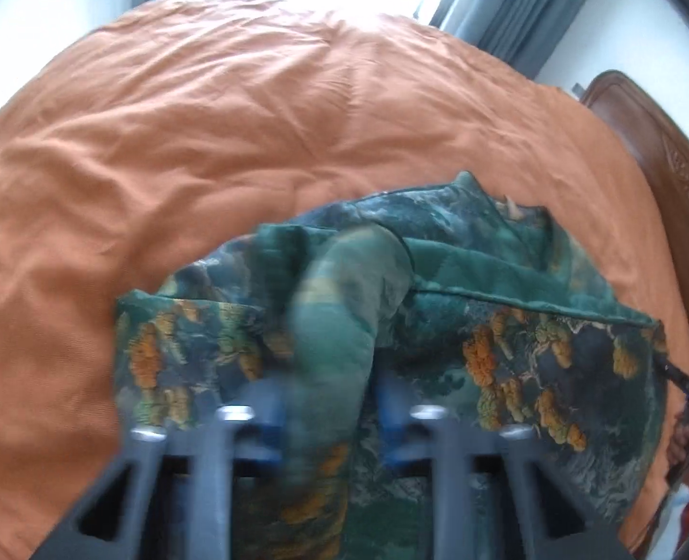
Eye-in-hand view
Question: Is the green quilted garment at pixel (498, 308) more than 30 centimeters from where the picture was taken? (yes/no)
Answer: No.

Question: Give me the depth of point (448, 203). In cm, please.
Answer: 22.4

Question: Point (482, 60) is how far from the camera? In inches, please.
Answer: 34.2

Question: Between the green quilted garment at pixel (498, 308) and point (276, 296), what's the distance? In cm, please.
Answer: 13.1

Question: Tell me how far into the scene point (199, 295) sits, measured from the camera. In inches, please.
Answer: 5.2

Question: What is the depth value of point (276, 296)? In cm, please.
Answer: 14.1

